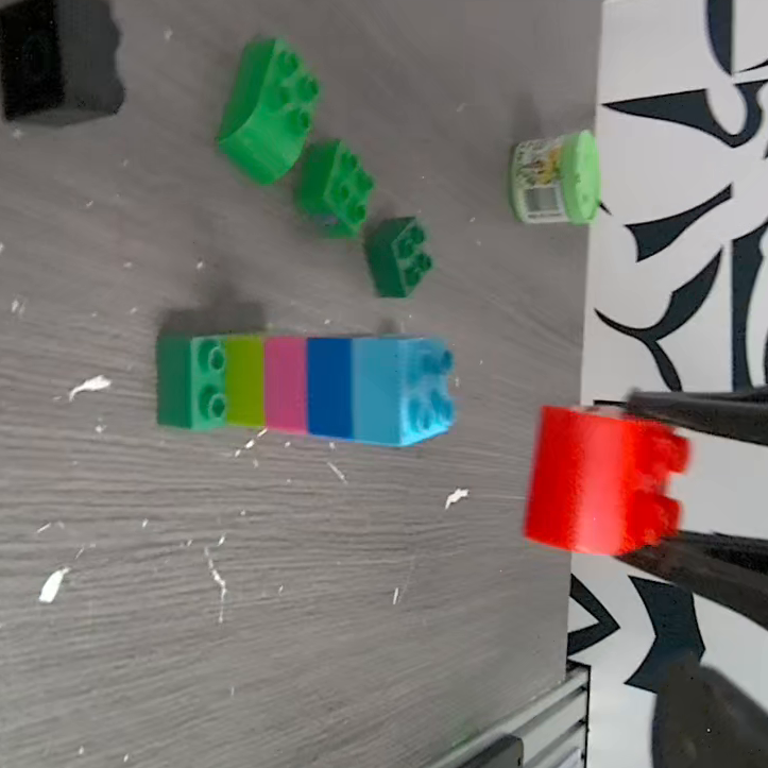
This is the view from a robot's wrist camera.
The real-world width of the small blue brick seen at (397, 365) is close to 34 mm.
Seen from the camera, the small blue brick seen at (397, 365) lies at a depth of 226 mm.
